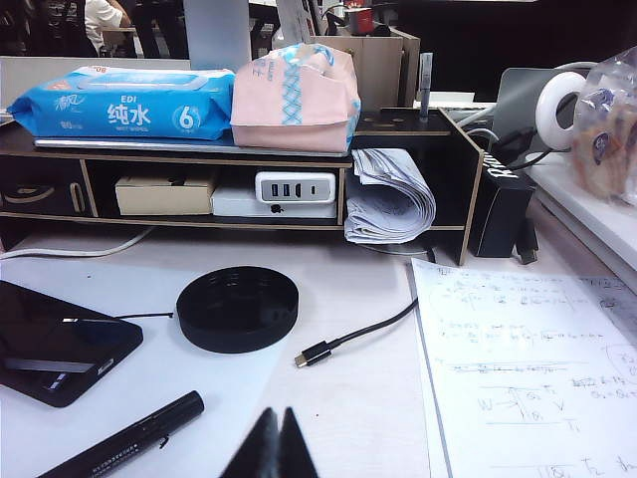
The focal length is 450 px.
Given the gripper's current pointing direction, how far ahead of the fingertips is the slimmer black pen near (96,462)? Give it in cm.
8.3 centimeters
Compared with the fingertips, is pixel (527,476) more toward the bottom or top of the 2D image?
bottom
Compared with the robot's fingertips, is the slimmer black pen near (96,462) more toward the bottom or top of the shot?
bottom
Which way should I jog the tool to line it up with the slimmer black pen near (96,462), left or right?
left
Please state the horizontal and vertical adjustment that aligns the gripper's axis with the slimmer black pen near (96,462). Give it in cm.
left by 11.8 centimeters, down by 15.4 centimeters
